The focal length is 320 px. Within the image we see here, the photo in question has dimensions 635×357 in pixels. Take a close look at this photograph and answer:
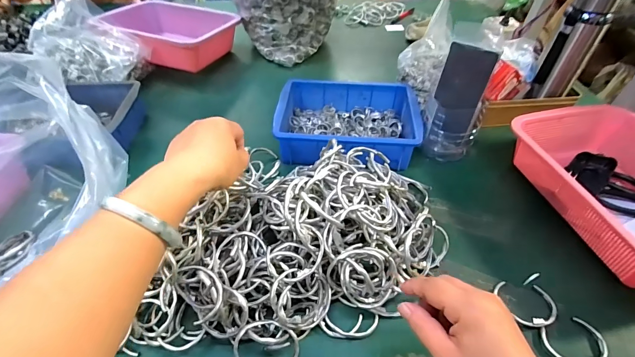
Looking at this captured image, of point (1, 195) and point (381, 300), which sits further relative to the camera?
point (1, 195)

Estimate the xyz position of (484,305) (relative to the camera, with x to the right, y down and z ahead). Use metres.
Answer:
(0.129, 0.098, 0.246)

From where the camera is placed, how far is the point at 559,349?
1.187 feet

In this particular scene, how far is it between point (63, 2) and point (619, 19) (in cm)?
207.5

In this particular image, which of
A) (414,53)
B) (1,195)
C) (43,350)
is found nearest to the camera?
(43,350)

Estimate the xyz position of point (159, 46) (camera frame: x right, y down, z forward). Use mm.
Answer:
(-346, -288, 700)

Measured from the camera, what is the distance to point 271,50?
31.35 inches

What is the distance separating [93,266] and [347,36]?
90.7cm

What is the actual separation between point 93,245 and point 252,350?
22.2 cm

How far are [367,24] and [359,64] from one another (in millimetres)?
167

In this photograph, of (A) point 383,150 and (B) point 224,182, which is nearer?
(B) point 224,182

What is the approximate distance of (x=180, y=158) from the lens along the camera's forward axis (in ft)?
0.92

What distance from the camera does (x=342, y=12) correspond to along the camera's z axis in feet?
3.32

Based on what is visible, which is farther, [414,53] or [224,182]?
[414,53]

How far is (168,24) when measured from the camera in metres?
0.90

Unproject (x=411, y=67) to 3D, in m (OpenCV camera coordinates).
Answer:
(0.178, -0.211, 0.609)

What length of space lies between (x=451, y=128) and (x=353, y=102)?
195mm

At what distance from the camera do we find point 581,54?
54.8cm

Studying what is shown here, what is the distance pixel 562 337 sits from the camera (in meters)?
0.37

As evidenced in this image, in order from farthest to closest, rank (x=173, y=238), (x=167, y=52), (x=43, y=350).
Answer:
1. (x=167, y=52)
2. (x=173, y=238)
3. (x=43, y=350)

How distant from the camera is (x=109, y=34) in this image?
0.66m

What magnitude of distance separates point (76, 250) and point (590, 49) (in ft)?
2.45

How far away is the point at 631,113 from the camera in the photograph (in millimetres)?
509
